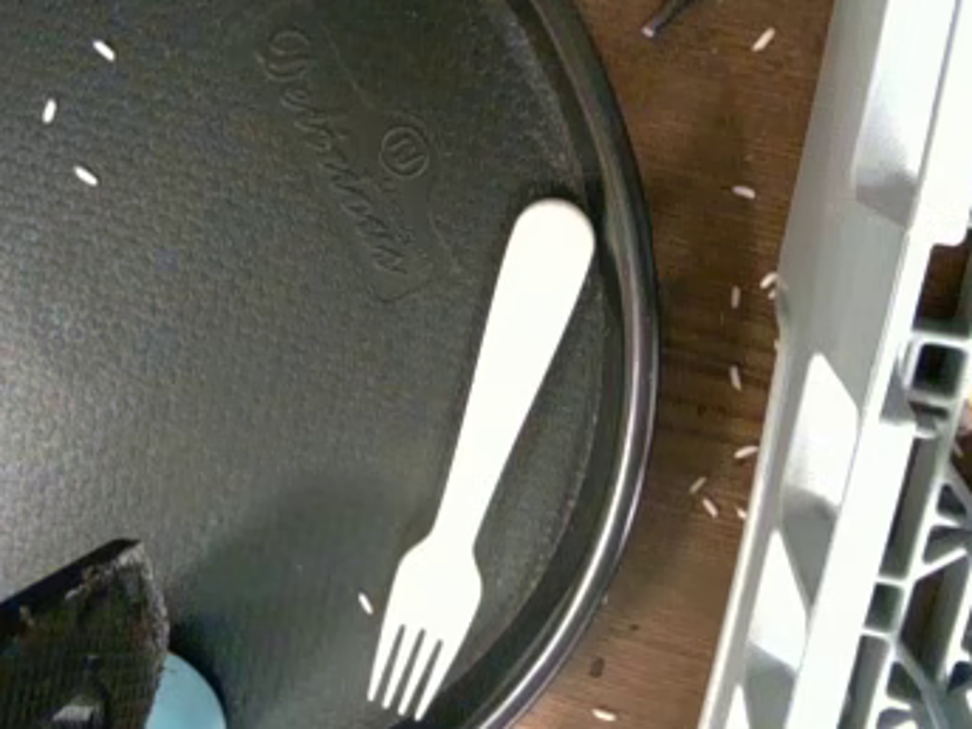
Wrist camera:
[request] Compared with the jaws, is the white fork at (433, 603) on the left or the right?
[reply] Left.
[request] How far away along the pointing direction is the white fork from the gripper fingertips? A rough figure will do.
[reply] Approximately 13 cm.
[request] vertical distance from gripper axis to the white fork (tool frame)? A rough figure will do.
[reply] Down: 14 cm.
